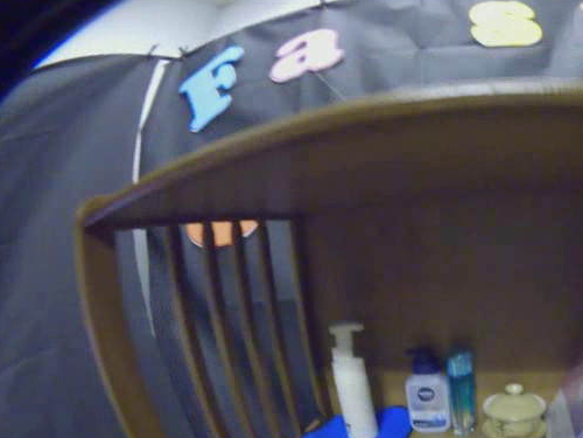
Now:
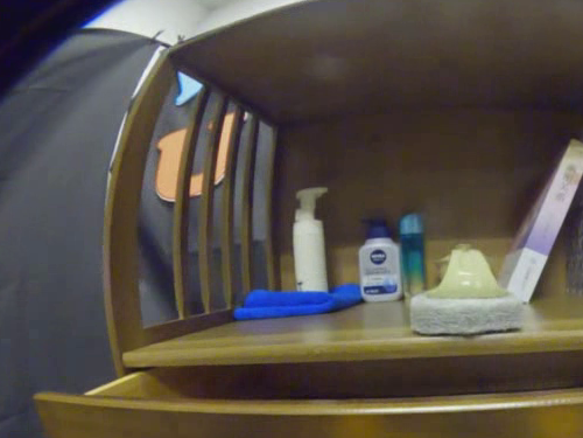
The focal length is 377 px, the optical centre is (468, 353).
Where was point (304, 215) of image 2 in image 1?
[342, 355]
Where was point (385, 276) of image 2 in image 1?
[433, 412]
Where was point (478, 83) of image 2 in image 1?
[538, 181]
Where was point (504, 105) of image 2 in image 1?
[571, 194]
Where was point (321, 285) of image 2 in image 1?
[370, 430]
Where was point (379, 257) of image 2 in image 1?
[427, 395]
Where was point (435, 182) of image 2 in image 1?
[486, 303]
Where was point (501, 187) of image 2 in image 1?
[564, 310]
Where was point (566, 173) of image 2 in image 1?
out of view
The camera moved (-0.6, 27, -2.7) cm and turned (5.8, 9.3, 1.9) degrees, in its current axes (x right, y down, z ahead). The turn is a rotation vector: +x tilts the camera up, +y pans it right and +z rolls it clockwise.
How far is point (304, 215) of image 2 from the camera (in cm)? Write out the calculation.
In image 1: (342, 355)
Lens distortion: too large to triangulate
Estimated depth ~ 45.1 cm
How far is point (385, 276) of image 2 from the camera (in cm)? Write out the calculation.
In image 1: (433, 412)
Lens distortion: too large to triangulate
Estimated depth ~ 52.0 cm
